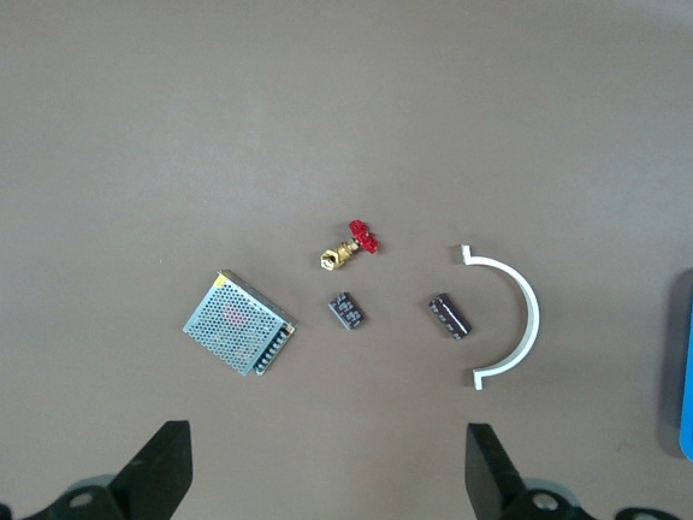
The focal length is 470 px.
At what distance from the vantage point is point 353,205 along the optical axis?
0.651 meters

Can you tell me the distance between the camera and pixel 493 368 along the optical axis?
24.62 inches

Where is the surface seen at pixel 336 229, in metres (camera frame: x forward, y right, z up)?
(0.656, -0.014, 0.043)

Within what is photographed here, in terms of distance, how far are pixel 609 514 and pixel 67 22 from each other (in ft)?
3.418

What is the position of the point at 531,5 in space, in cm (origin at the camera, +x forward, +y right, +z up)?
(60.7, 24.1, 33.2)

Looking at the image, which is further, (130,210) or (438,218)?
(130,210)

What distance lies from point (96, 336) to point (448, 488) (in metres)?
0.569

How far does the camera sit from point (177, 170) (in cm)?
67.3

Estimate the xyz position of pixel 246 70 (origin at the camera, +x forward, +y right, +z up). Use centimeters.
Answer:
(65.3, -13.9, 26.2)

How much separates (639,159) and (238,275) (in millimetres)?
568

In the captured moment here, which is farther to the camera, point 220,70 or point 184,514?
point 184,514

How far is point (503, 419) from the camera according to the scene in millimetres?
650

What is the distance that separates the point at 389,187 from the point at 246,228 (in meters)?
0.210

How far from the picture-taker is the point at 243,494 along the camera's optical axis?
70.0 centimetres

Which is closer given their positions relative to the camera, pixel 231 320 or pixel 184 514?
pixel 231 320

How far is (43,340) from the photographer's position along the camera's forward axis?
714 mm

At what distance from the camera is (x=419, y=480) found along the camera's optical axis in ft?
2.195

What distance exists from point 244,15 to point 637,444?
808 millimetres

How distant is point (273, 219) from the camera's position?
664 mm

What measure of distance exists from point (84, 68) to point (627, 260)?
0.803m

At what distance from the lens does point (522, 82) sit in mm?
615
